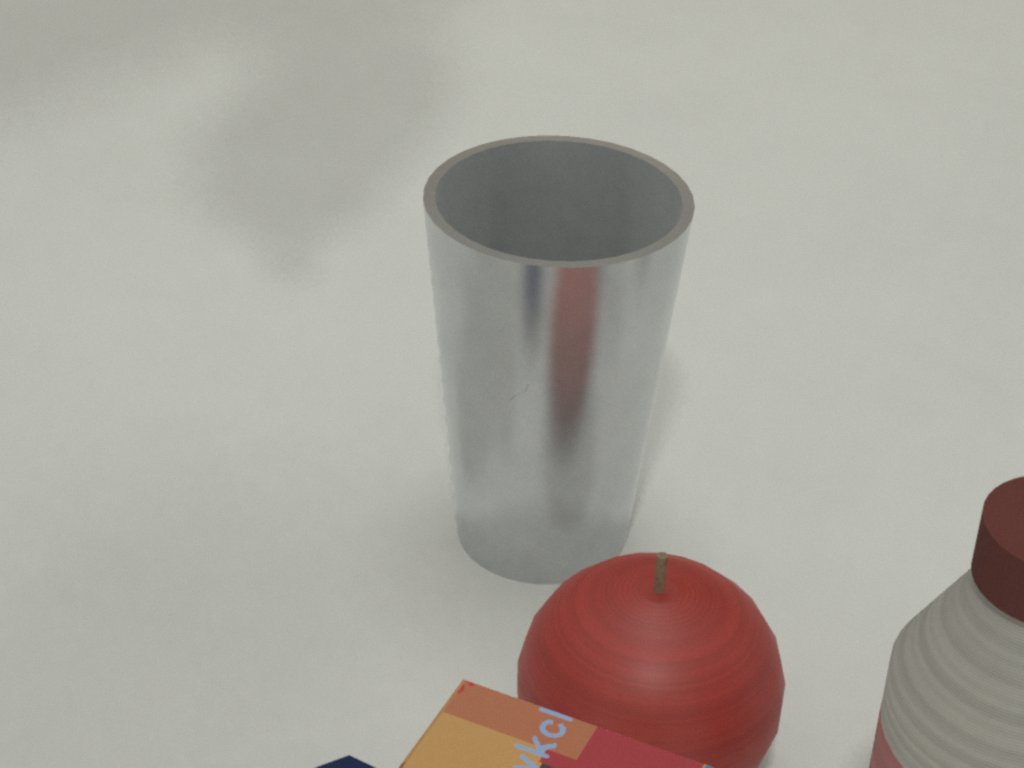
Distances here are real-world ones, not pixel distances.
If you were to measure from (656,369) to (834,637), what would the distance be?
0.286 feet

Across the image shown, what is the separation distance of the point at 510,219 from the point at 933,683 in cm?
20.7

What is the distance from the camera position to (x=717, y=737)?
0.44 m

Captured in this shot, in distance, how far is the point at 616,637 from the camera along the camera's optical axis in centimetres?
43.9

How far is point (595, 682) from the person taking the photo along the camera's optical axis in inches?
17.20

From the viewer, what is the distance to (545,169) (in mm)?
528

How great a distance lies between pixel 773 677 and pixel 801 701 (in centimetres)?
5.8

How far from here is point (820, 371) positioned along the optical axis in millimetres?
630

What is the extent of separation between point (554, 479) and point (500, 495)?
1.7 cm

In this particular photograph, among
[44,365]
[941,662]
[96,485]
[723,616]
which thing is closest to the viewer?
[941,662]

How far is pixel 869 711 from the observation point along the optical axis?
0.50 m

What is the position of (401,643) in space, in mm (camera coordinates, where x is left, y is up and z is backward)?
(29, -68, -517)

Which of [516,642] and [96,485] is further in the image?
[96,485]

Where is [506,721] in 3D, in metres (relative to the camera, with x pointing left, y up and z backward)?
(0.001, -0.045, -0.260)

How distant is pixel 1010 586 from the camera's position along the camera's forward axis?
354 mm

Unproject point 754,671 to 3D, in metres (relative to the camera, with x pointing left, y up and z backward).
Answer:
(-0.055, -0.065, -0.443)

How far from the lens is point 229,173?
72.6cm

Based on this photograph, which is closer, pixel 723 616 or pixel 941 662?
pixel 941 662

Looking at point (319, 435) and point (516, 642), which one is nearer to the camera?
point (516, 642)

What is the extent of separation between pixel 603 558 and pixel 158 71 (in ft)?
1.15

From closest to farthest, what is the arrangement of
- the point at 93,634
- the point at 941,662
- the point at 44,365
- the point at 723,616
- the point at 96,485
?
the point at 941,662 < the point at 723,616 < the point at 93,634 < the point at 96,485 < the point at 44,365

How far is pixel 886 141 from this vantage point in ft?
2.51
